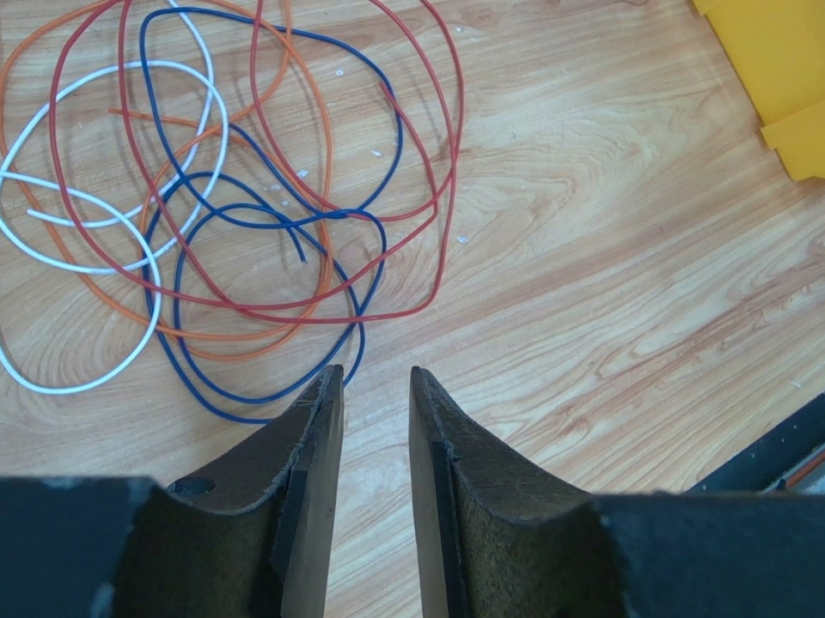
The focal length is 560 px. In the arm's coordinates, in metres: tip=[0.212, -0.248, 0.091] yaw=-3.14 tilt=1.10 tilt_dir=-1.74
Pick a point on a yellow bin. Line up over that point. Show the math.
Yellow bin: at (815, 50)
Spot straight below the gripper: (313, 398)
Error right in the picture ~ 0.250 m
Error up in the picture ~ 0.185 m
Picture right, in the arm's axes = (cos(yaw), sin(yaw)) = (cos(-3.14), sin(-3.14)) = (-1.000, -0.002)
Picture up, in the arm's axes = (-sin(yaw), cos(yaw)) = (0.002, -1.000)
Move = error right * picture right + error up * picture up = 0.250 * (-1.000, -0.002) + 0.185 * (0.002, -1.000) = (-0.250, -0.185) m
Goal = tip + move = (0.212, -0.248) + (-0.250, -0.185) = (-0.038, -0.433) m
Length of the move = sqrt((-0.250)**2 + (-0.185)**2) = 0.311 m
Lined up before moving (within 0.02 m)? 0.311 >= 0.02, so no
